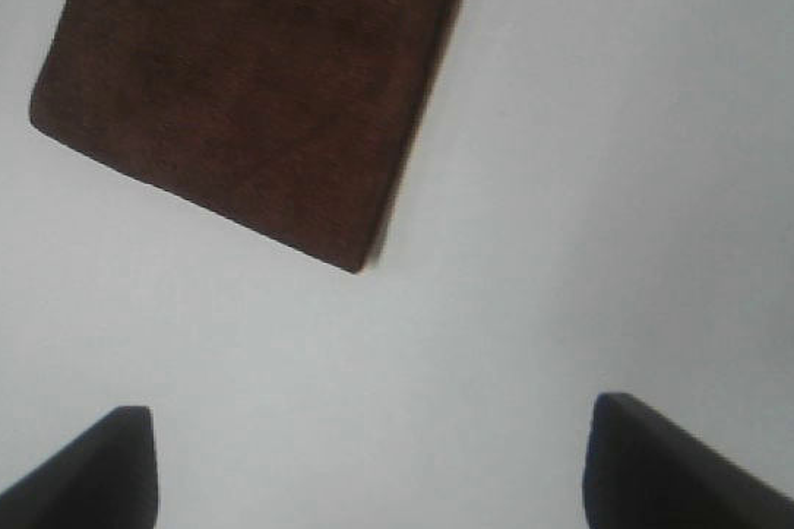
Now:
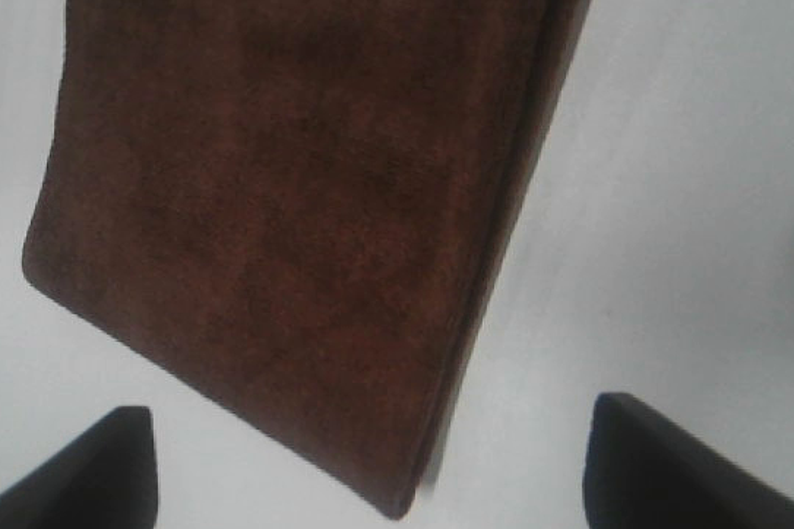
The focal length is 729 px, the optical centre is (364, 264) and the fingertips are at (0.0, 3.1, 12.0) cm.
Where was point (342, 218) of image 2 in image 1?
[319, 55]
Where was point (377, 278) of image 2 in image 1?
[345, 97]
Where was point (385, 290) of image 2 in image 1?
[350, 106]
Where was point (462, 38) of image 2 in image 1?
out of view
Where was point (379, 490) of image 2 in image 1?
[343, 250]
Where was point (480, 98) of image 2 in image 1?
out of view
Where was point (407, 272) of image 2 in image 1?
[368, 91]
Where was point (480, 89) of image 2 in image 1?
out of view
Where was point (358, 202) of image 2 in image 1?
[332, 42]
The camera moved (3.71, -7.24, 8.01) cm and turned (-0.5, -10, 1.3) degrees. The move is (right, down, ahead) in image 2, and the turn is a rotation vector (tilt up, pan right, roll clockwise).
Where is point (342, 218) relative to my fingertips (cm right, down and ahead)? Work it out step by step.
Match in image 1: (319, 55)
Lens distortion: small
Corrected for the turn = (319, 55) rotated by (0.5, 10, -1.3) degrees = (442, 47)
Parallax in y = 47 − 218 = -171 px
Pixels from centre = 47 − 264 = -217 px
Depth = (focal length × move down − pixels from centre × move ahead) ÷ parallax = (729 × (-7.24) − (-217) × 8.01) ÷ (-171) = (-5277.96 − (-1738.17)) ÷ (-171) = -3539.79 ÷ (-171) = 20.7 cm
Right of the camera = (x − centre x) × depth ÷ focal length = (342 − 364) × 20.7 ÷ 729 = -0.6 cm
Down from the camera = (y − centre y) × depth ÷ focal length = (218 − 264) × 20.7 ÷ 729 = -1.3 cm
Offset = (right, down, depth) − fingertips = (-0.6, -1.3, 20.7) − (0.0, 3.1, 12.0) = (-0.6, -4.4, 8.7) cm
Is that point where the fingertips would close? no
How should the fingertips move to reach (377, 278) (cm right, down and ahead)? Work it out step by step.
Match in image 1: (345, 97)
Lens distortion: small
Corrected for the turn = (345, 97) rotated by (0.5, 10, -1.3) degrees = (469, 88)
Parallax in y = 88 − 278 = -190 px
Pixels from centre = 88 − 264 = -176 px
Depth = (focal length × move down − pixels from centre × move ahead) ÷ parallax = (729 × (-7.24) − (-176) × 8.01) ÷ (-190) = (-5277.96 − (-1409.76)) ÷ (-190) = -3868.2 ÷ (-190) = 20.4 cm
Right of the camera = (x − centre x) × depth ÷ focal length = (377 − 364) × 20.4 ÷ 729 = 0.4 cm
Down from the camera = (y − centre y) × depth ÷ focal length = (278 − 264) × 20.4 ÷ 729 = 0.4 cm
Offset = (right, down, depth) − fingertips = (0.4, 0.4, 20.4) − (0.0, 3.1, 12.0) = (0.4, -2.7, 8.4) cm
Is that point where the fingertips would close? no
